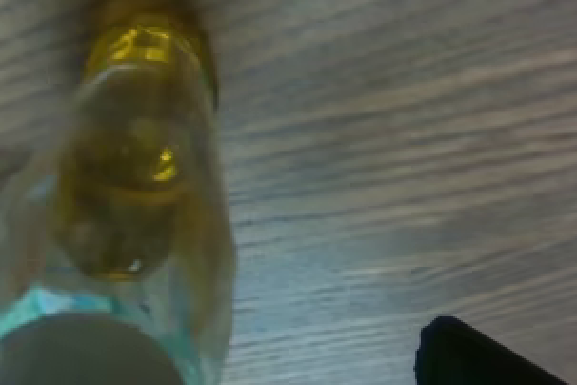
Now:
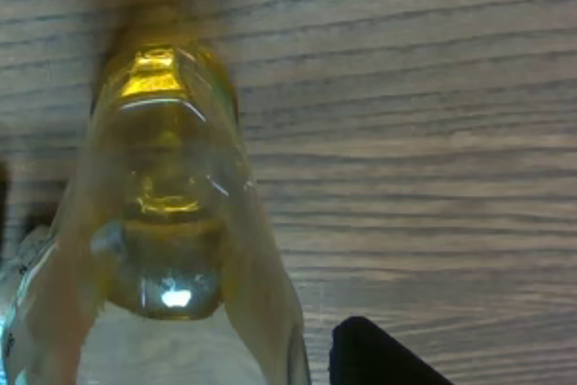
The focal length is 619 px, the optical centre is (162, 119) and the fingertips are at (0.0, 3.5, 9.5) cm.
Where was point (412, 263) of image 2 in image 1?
[451, 203]
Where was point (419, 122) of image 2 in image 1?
[425, 67]
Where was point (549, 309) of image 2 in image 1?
out of view
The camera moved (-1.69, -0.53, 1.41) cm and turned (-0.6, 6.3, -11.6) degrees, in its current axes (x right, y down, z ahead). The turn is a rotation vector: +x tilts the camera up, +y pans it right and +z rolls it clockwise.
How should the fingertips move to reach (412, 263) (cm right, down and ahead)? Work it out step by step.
In image 1: (451, 203)
Lens distortion: small
With the camera's turn undone = (451, 203) rotated by (0.6, -6.3, 11.6) degrees = (351, 240)
Shift in x = 351 - 412 = -61 px
Pixels from centre = 351 - 162 = 189 px
Depth = (focal length · move right - pixels from centre · move ahead) / shift = (619 · (-1.69) - 189 · 1.41) / (-61) = (-1046.11 - 266.49) / (-61) = -1312.6 / (-61) = 21.5 cm
Right of the camera = (x - centre x) · depth / focal length = (412 - 162) · 21.5 / 619 = 8.7 cm
Down from the camera = (y - centre y) · depth / focal length = (263 - 119) · 21.5 / 619 = 5.0 cm
From the fingertips = (right, down, depth) - fingertips = (8.7, 5.0, 21.5) - (0.0, 3.5, 9.5) = (8.7, 1.5, 12.0) cm
If I closed now, would that point be between the fingertips? no
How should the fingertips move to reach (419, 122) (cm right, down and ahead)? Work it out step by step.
In image 1: (425, 67)
Lens distortion: small
With the camera's turn undone = (425, 67) rotated by (0.6, -6.3, 11.6) degrees = (354, 108)
Shift in x = 354 - 419 = -65 px
Pixels from centre = 354 - 162 = 192 px
Depth = (focal length · move right - pixels from centre · move ahead) / shift = (619 · (-1.69) - 192 · 1.41) / (-65) = (-1046.11 - 270.72) / (-65) = -1316.83 / (-65) = 20.3 cm
Right of the camera = (x - centre x) · depth / focal length = (419 - 162) · 20.3 / 619 = 8.4 cm
Down from the camera = (y - centre y) · depth / focal length = (122 - 119) · 20.3 / 619 = 0.1 cm
From the fingertips = (right, down, depth) - fingertips = (8.4, 0.1, 20.3) - (0.0, 3.5, 9.5) = (8.4, -3.4, 10.8) cm
If I closed now, would that point be between the fingertips? no
